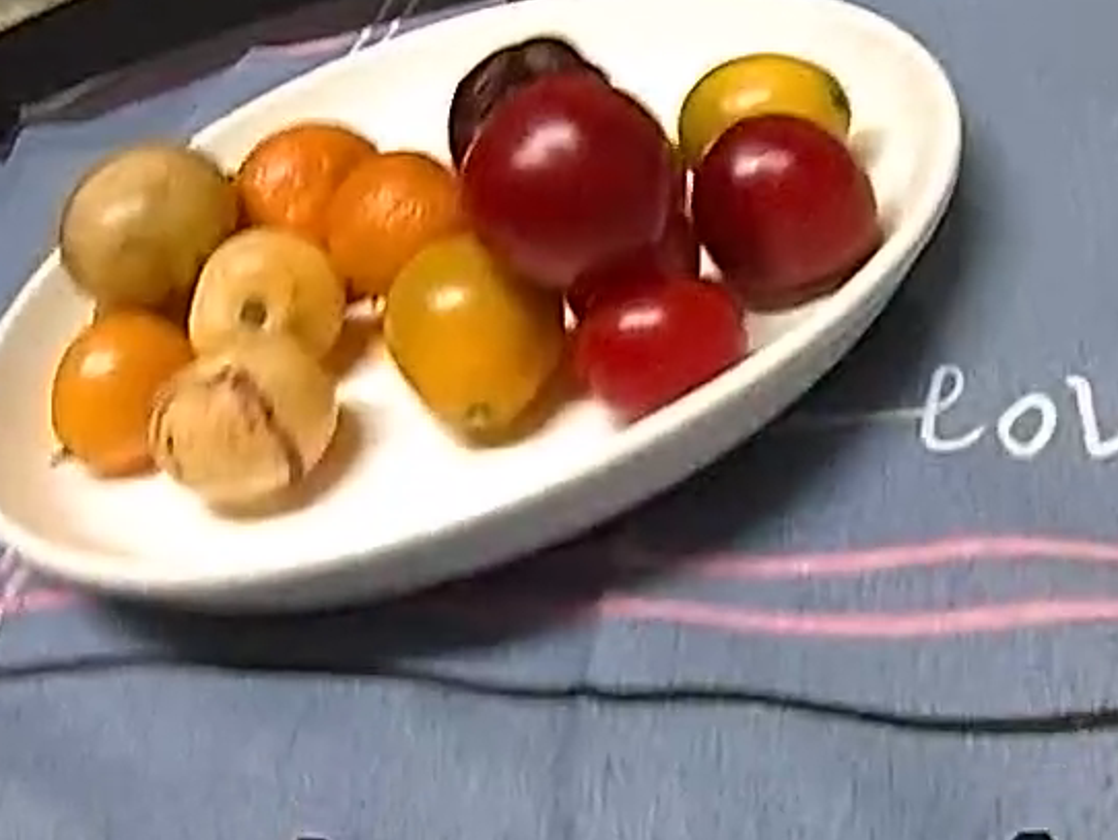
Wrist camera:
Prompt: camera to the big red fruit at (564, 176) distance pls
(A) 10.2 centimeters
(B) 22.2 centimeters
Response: (B)

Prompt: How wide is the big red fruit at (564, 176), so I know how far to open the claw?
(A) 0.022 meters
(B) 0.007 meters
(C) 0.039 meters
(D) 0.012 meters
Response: (C)

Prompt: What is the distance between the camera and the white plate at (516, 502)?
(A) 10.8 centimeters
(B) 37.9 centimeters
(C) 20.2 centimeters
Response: (C)

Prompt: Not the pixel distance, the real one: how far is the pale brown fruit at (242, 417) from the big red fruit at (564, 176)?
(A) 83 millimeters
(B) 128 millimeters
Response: (A)

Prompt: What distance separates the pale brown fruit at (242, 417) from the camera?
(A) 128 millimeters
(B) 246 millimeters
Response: (B)

